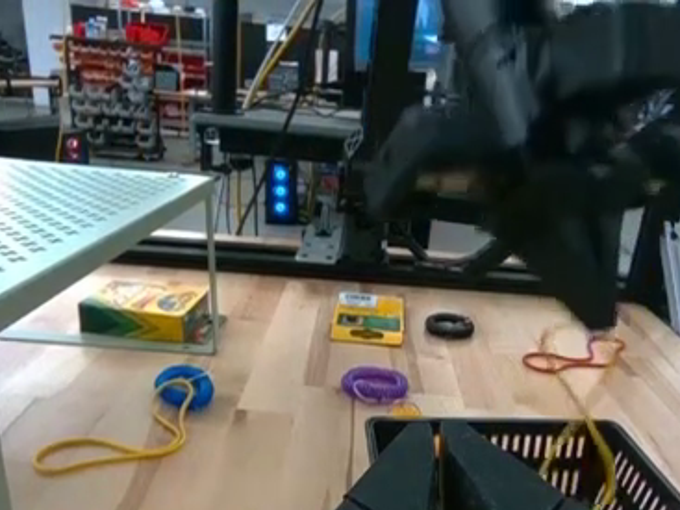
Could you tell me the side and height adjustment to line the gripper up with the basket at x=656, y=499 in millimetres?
134 millimeters right / 132 millimeters down.
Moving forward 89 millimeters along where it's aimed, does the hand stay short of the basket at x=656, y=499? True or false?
True.
